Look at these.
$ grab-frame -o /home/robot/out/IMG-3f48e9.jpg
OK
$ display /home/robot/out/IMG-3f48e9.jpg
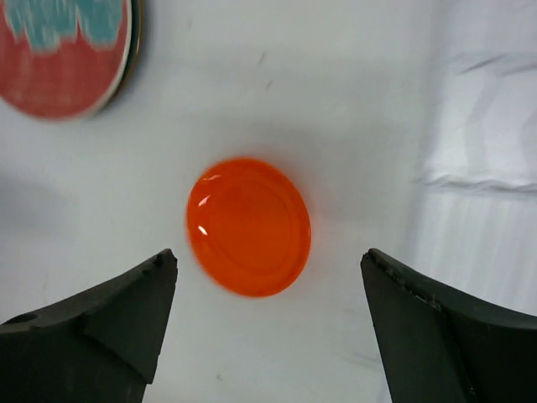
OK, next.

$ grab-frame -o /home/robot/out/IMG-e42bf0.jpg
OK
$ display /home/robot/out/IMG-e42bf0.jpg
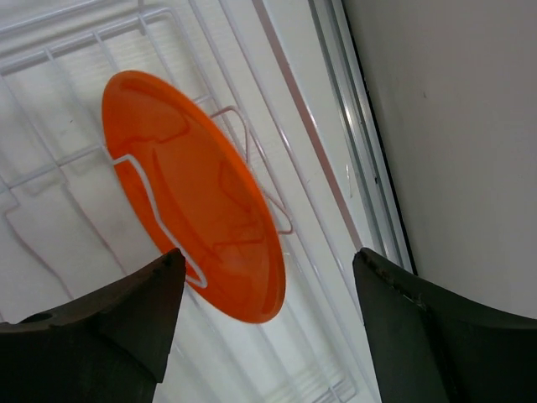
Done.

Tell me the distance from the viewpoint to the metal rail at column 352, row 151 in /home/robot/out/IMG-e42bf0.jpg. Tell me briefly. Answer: Estimated at 12.2 inches.
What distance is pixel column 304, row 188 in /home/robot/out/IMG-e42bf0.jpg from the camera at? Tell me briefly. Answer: Its depth is about 11.4 inches.
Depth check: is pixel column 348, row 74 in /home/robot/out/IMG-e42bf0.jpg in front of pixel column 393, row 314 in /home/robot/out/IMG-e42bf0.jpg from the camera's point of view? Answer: no
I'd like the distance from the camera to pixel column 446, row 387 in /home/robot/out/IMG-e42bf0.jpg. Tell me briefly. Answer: Somewhere near 2.8 inches.
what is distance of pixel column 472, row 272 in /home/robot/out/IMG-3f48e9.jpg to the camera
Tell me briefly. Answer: About 12.2 inches.
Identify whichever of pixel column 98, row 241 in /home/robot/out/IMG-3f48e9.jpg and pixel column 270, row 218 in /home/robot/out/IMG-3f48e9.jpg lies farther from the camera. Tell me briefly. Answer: Pixel column 98, row 241 in /home/robot/out/IMG-3f48e9.jpg is deeper.
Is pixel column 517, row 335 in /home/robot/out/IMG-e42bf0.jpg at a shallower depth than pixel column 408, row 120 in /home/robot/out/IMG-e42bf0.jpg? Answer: yes
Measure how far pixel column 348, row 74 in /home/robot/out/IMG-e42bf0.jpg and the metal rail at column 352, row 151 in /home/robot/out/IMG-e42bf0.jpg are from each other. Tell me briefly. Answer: About 2.8 inches apart.
